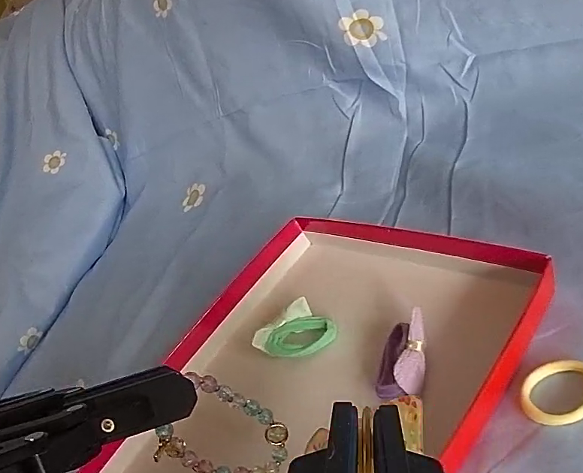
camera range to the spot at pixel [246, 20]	21 inches
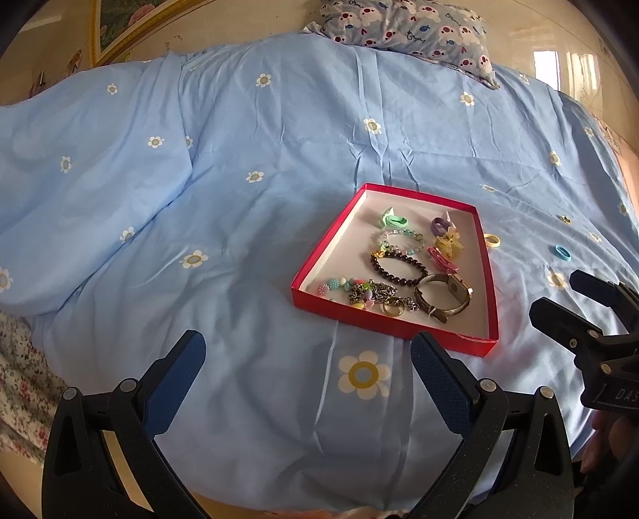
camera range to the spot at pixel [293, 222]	16 inches
